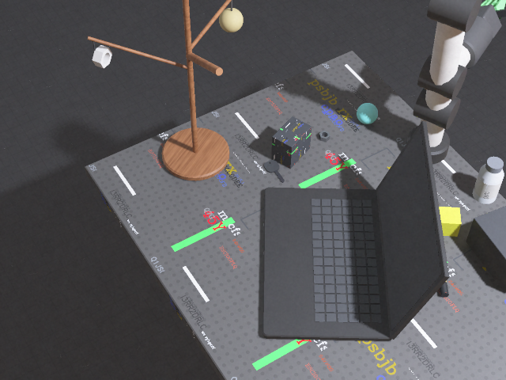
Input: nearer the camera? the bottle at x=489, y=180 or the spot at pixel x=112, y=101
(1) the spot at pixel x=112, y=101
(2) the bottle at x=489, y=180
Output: 2
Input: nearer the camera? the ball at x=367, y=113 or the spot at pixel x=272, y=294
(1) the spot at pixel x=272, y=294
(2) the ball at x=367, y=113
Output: 1
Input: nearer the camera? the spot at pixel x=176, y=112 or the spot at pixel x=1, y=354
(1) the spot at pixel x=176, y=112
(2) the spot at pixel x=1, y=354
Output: 2
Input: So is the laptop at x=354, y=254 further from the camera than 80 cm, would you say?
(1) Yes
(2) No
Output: 1
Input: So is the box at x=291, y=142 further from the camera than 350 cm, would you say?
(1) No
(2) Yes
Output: 1
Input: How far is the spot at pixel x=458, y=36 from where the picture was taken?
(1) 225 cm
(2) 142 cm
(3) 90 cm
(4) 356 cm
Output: 2
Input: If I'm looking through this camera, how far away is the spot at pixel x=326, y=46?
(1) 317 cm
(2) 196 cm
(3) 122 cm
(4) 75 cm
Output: 1
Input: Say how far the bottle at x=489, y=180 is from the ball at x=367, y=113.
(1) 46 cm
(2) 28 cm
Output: 2
